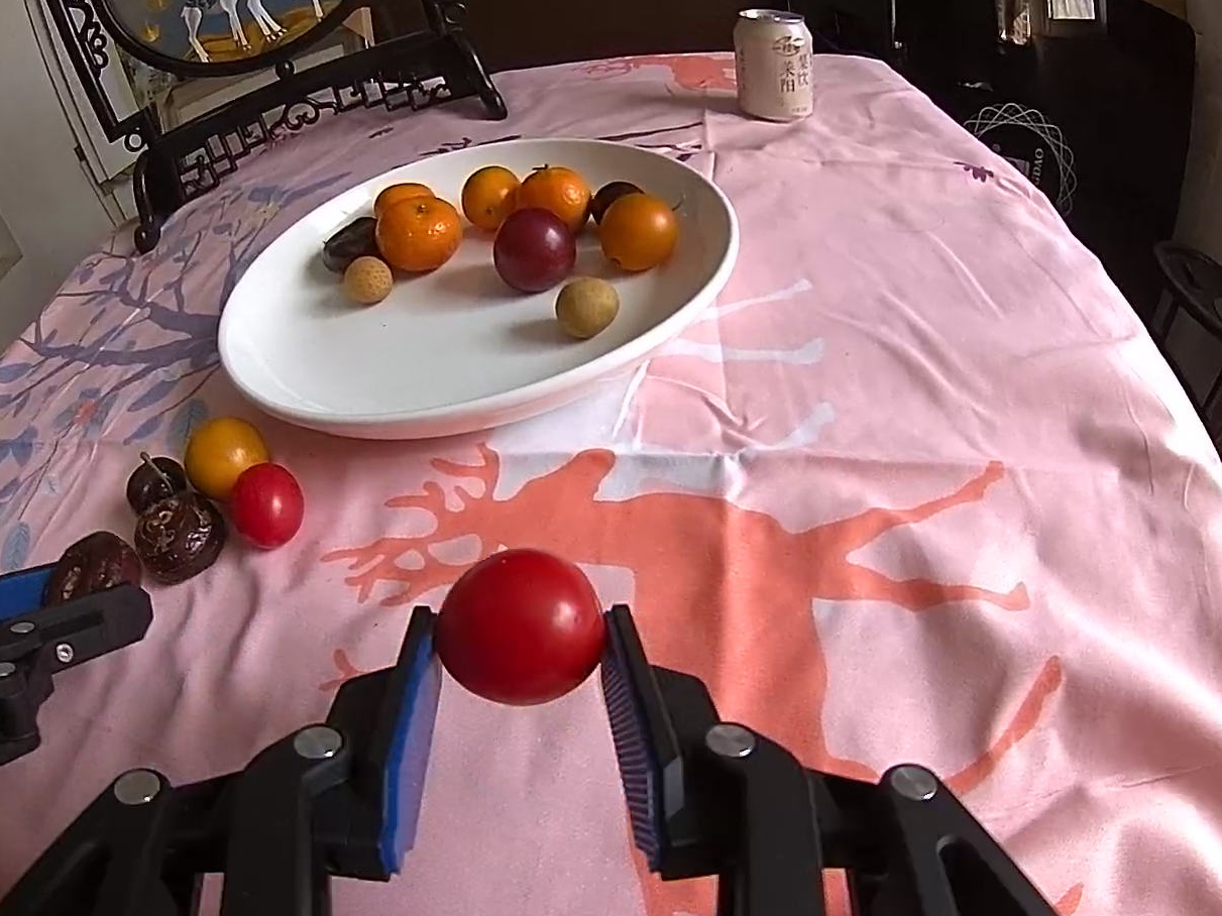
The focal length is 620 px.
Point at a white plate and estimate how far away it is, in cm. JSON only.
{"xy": [458, 353], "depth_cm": 26.8}
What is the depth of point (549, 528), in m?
0.206
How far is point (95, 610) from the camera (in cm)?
14.2
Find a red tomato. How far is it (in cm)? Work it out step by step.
Position in the image: (520, 636)
Endpoints: (436, 627), (603, 627)
Span in the image = 603 - 436 = 167 px
Actual span ≈ 3.0 cm
Distance = focal length * actual span / span in the image = 620 * 3.0 / 167 = 11.1 cm
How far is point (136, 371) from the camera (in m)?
0.340
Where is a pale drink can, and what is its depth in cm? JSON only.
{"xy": [772, 38], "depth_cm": 36.2}
